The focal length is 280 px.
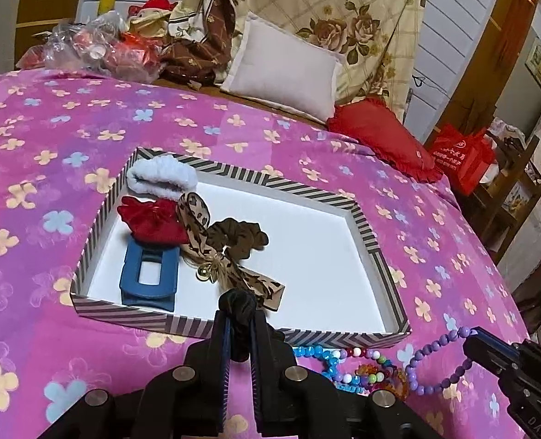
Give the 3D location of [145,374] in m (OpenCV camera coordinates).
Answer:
(-0.095, 0.118, 0.178)

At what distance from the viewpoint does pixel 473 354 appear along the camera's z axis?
0.513ft

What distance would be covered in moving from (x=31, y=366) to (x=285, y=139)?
59.1 centimetres

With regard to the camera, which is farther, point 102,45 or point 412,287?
point 102,45

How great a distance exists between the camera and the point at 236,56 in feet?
2.862

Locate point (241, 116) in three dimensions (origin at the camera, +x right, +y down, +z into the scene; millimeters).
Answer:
(-62, -241, 626)

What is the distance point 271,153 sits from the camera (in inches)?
19.76

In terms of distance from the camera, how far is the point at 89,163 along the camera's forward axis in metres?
0.330

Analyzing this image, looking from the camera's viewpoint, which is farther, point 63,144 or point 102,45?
point 102,45

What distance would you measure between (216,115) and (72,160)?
34.2 cm

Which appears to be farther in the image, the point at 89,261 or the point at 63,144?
the point at 63,144

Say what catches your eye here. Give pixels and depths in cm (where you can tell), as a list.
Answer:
- brown scrunchie [241, 236]: 28.3 cm
- red scrunchie [149, 219]: 23.6 cm
- black scrunchie [238, 305]
- pale scrunchie [163, 176]: 29.8 cm
- striped tray [375, 254]: 36.1 cm
- leopard bow [204, 231]: 25.8 cm

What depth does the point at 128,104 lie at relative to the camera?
0.509 metres

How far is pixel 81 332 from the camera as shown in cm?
17.8

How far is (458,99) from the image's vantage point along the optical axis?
3.828 ft

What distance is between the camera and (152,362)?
18.8 centimetres

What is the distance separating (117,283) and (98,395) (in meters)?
0.195

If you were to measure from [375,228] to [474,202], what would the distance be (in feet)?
3.414
